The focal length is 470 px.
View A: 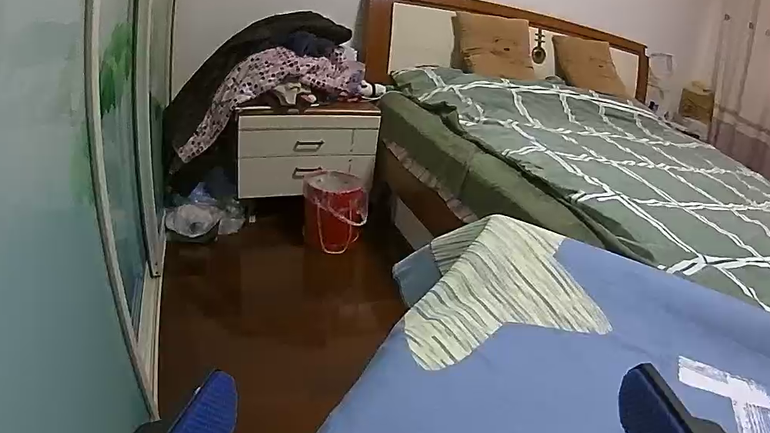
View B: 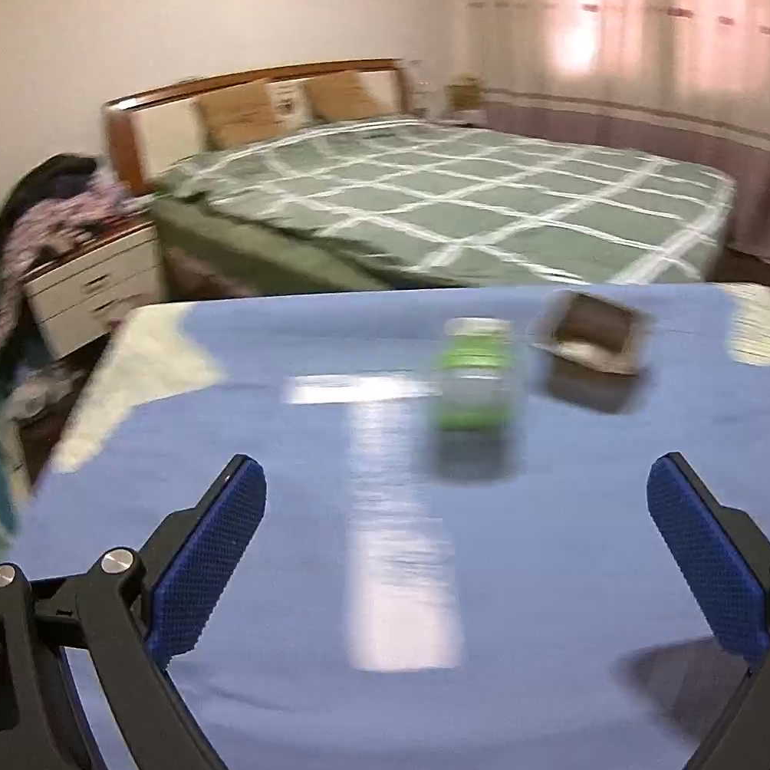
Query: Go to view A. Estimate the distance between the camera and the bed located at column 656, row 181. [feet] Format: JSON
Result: {"estimate_ft": 5}
